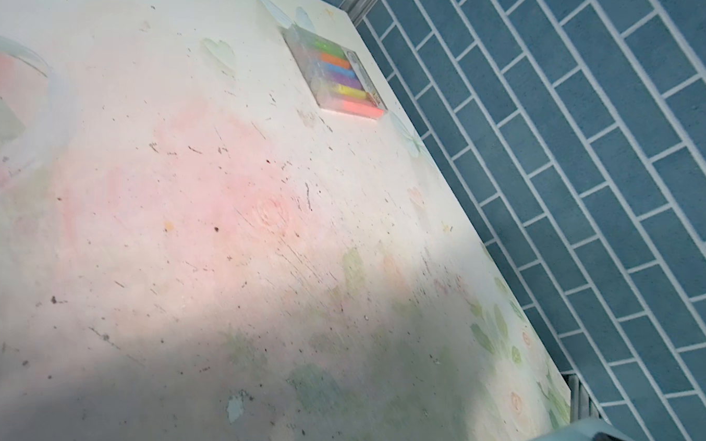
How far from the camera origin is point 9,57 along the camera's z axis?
0.17m

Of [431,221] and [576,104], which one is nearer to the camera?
[431,221]

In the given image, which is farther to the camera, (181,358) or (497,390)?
(497,390)

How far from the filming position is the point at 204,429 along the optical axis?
15.5cm

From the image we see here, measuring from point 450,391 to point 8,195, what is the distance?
0.37 meters

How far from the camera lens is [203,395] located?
0.16 meters

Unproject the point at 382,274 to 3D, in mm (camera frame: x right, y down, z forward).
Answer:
(27, 53, 352)

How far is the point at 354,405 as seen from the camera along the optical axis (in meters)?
0.24

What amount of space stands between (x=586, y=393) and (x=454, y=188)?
40.6 centimetres

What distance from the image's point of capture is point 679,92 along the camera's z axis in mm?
569

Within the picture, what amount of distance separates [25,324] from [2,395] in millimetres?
27

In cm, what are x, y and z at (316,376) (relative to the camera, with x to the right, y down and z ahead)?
(-2.5, 9.9, 22.7)

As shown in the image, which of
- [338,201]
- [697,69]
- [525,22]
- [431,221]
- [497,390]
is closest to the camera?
[338,201]

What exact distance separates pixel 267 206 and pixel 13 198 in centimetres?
16.0

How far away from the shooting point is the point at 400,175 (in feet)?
1.67

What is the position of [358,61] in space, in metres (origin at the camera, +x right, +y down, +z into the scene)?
(0.001, -0.207, 0.542)

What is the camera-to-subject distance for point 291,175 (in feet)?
1.04

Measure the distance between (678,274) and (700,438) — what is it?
246 mm

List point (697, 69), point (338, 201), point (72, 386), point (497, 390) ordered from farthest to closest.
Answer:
point (697, 69)
point (497, 390)
point (338, 201)
point (72, 386)

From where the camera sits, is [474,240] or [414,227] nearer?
[414,227]

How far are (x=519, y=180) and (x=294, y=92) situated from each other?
437 millimetres

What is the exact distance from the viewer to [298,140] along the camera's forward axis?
1.170 feet

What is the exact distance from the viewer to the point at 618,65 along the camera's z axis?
592 mm
